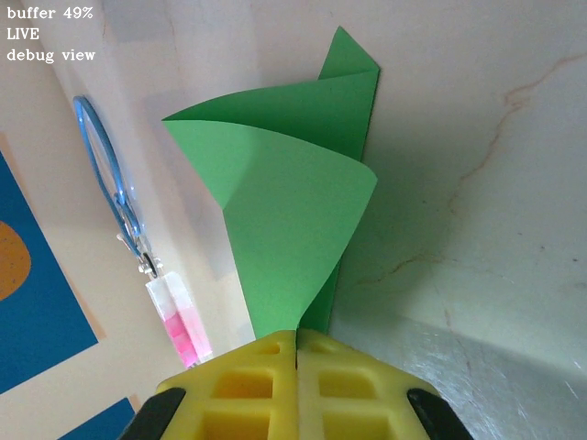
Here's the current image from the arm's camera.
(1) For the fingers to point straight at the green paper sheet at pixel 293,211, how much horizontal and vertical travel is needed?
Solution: 1mm left / 26mm up
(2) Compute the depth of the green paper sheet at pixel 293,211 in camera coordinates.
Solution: About 108mm
